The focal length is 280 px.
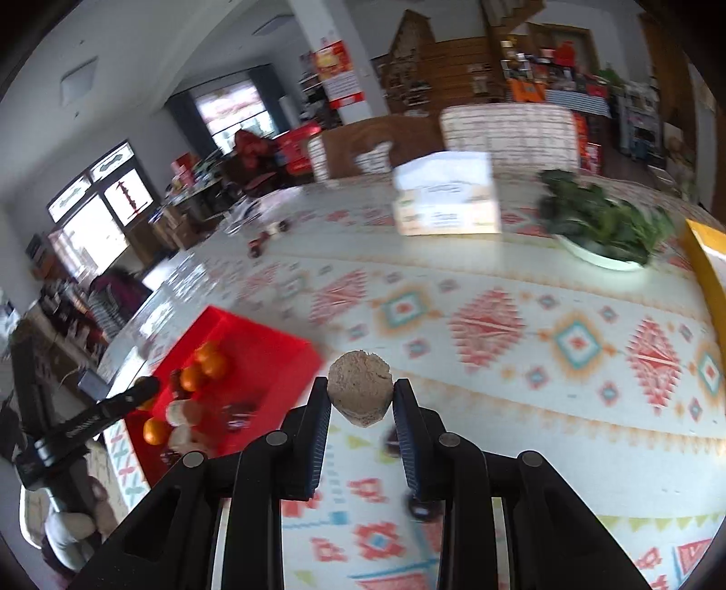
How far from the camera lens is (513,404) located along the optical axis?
0.19 metres

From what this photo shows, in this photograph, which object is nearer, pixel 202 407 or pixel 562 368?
pixel 562 368

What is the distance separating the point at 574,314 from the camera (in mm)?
214

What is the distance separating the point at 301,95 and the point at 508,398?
7778 millimetres

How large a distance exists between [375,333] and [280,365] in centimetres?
11.1

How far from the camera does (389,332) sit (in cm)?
28.4

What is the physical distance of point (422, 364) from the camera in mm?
245

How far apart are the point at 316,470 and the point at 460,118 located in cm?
89.2

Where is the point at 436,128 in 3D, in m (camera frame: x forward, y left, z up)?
(0.707, -0.242, 0.576)

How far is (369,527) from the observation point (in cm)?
15.8

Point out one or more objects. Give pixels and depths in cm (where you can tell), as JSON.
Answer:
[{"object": "rough brown fruit", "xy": [360, 386], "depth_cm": 11.0}, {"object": "patterned bench", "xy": [522, 400], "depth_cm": 18.6}, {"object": "tissue box", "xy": [447, 202], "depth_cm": 33.0}, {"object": "yellow box", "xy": [704, 257]}]

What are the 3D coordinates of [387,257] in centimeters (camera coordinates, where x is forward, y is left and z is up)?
(37.8, -4.0, 7.7)

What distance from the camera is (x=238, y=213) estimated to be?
2.655 feet

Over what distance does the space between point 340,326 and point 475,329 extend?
0.480 feet

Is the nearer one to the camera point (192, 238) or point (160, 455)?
point (160, 455)

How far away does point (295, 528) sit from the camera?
0.557ft

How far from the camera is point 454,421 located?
7.77 inches

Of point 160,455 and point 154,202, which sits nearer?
point 160,455
